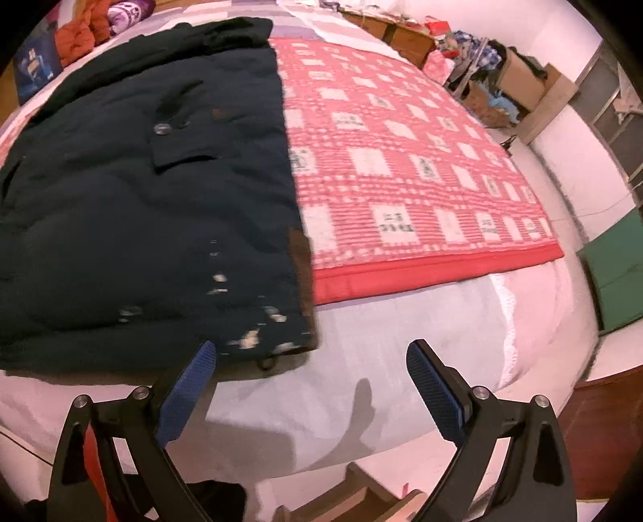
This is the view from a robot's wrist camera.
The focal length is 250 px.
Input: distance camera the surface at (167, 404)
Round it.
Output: Depth: 6cm.
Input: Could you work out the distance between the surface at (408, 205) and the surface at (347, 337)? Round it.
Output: Just about 15cm.
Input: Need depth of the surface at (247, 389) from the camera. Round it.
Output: 14cm.
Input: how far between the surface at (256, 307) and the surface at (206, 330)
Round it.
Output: It comes to 3cm.
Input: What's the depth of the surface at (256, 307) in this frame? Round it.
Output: Roughly 13cm from the viewpoint.
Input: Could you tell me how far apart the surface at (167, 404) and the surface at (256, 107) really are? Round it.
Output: 27cm or so.
